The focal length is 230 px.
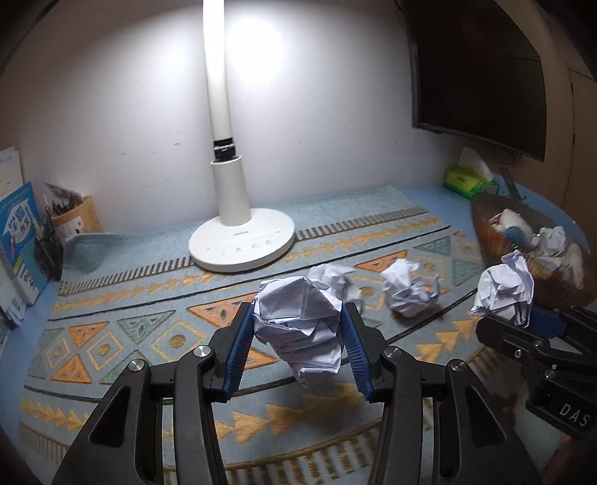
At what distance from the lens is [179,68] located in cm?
24.2

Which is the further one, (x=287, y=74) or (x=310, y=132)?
(x=310, y=132)

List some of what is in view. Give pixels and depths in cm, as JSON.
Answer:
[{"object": "crumpled paper ball", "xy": [300, 328], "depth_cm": 10.4}, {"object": "patterned mat", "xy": [111, 335], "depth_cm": 17.9}]

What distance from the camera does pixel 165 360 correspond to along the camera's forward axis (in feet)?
0.539

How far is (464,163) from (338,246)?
470mm

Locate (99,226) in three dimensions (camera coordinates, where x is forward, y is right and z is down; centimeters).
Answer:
(30.2, -36.0, -4.1)

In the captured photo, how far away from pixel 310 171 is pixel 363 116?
0.154 meters

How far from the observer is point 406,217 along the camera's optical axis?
35.8 cm

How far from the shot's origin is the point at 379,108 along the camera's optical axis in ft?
1.204

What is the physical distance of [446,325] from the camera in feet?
0.573

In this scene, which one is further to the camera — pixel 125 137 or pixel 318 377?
pixel 125 137

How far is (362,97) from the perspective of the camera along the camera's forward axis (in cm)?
34.9

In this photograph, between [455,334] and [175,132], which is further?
[175,132]

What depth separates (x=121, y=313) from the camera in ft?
0.682

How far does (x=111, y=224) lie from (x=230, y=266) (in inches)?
11.16

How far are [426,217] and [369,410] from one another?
33.9 centimetres

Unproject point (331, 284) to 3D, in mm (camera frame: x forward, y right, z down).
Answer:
(192, 31, 31)

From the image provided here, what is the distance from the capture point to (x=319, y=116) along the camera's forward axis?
352 millimetres
